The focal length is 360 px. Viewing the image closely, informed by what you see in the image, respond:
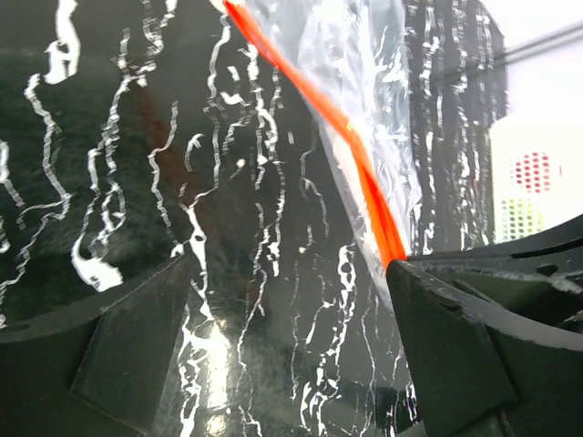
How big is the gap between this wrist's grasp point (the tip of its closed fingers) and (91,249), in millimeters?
116

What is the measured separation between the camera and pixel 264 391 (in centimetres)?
26.6

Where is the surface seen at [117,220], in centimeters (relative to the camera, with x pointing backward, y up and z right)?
(-20.2, 0.1, -10.0)

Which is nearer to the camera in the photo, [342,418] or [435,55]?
[342,418]

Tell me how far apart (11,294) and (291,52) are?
26.7 centimetres

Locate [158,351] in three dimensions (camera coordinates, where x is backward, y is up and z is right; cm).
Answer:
(-10.5, -3.9, -4.0)

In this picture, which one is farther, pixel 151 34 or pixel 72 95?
pixel 151 34

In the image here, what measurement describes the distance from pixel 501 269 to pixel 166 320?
17.7cm

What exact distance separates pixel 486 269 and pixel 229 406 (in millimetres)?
189

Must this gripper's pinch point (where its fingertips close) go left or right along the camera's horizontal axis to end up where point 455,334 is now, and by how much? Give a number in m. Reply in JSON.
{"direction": "right", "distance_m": 0.038}

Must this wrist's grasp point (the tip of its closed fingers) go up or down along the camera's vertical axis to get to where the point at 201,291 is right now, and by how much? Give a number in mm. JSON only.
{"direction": "down", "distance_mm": 27}

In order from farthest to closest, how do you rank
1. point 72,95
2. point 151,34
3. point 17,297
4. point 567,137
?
point 567,137 → point 151,34 → point 72,95 → point 17,297

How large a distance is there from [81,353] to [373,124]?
374mm

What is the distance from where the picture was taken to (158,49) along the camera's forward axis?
0.225 metres

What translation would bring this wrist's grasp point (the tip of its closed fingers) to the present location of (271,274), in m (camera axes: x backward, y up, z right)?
(-0.129, -0.022, -0.014)

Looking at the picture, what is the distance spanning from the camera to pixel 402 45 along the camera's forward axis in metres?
0.451

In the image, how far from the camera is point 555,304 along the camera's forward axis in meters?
0.181

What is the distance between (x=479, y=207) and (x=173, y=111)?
542 millimetres

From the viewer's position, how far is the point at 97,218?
0.195 meters

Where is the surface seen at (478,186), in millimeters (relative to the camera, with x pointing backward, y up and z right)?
(-605, 61, 319)

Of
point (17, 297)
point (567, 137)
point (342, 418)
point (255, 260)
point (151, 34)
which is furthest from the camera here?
point (567, 137)

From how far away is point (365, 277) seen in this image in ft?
1.188

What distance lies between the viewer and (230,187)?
25.6cm

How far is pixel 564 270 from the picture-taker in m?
0.178

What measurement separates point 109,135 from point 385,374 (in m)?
0.341

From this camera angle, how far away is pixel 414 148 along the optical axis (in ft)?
1.488
